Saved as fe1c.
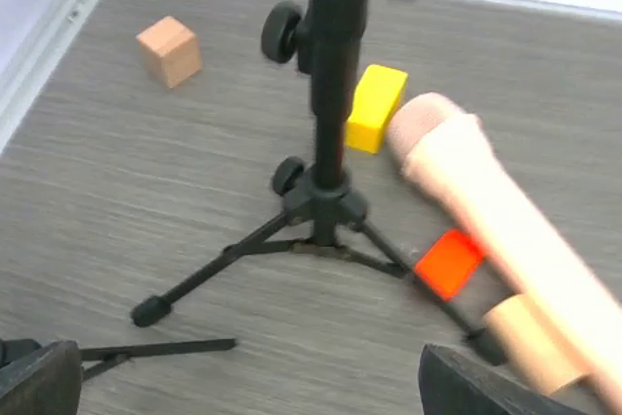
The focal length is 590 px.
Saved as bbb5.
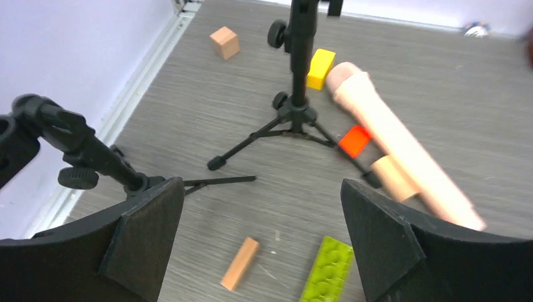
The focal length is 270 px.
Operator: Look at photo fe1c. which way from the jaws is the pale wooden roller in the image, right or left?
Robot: right
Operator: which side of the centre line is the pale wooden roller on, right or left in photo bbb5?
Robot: right
